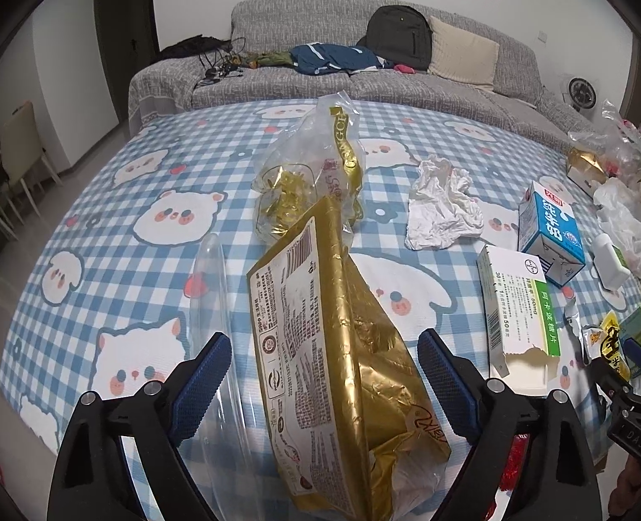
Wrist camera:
What's nearer the camera in this picture, the spot at x=422, y=261 or the spot at x=494, y=322? Answer in JSON.
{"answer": "spot at x=494, y=322"}
Looking at this photo, what's the depth of the spot at x=412, y=245? In millimetres, please. Answer in JSON.
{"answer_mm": 196}
quick check: the spot at x=153, y=206 or the spot at x=393, y=305 closer to cam? Answer in JSON.
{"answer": "spot at x=393, y=305"}
Could you tell me how far apart the spot at x=393, y=305 and the spot at x=494, y=322 really are? In millimetres, please. Answer in JSON.
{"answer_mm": 74}
How distant is the spot at x=169, y=169 from the spot at x=153, y=206? In millimetres, please. Answer in JSON.
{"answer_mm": 79}
